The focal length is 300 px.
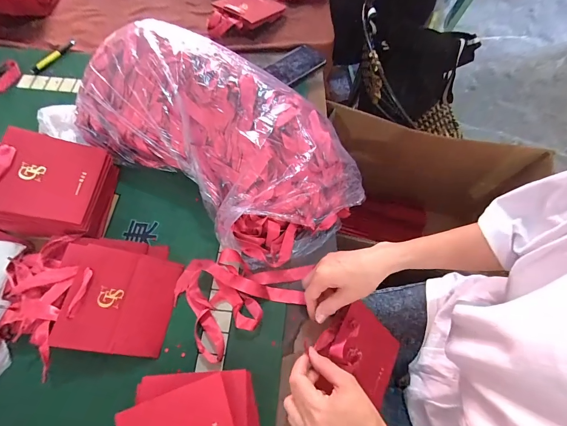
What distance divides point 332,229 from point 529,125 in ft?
4.006

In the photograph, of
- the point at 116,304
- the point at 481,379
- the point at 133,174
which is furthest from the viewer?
the point at 133,174

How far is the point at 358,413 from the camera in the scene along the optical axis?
0.323 metres

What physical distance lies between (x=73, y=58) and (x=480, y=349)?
92.3 cm

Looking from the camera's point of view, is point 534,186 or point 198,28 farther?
point 198,28

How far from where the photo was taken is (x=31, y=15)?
755mm

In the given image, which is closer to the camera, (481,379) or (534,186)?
(481,379)

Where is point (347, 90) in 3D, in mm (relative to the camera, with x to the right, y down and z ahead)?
(283, -543, 1308)

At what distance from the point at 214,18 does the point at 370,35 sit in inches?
14.98

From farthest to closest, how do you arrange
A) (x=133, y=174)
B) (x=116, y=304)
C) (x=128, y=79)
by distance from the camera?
(x=133, y=174)
(x=128, y=79)
(x=116, y=304)

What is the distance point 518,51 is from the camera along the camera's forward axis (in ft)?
4.539

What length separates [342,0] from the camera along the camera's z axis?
92.8cm

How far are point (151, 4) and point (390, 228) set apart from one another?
3.119ft

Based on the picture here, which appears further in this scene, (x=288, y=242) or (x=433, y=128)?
(x=433, y=128)

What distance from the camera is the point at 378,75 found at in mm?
686

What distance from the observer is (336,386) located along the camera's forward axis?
34.5cm

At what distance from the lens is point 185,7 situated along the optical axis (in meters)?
0.763

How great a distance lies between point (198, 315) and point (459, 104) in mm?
1335

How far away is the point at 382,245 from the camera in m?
0.397

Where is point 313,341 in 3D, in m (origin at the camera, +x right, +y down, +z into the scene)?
(0.047, 0.199, 0.461)

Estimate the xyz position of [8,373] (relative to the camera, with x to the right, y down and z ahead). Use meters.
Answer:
(-0.391, 0.229, 0.421)

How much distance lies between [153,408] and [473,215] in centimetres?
96.5

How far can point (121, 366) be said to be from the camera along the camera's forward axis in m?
0.445
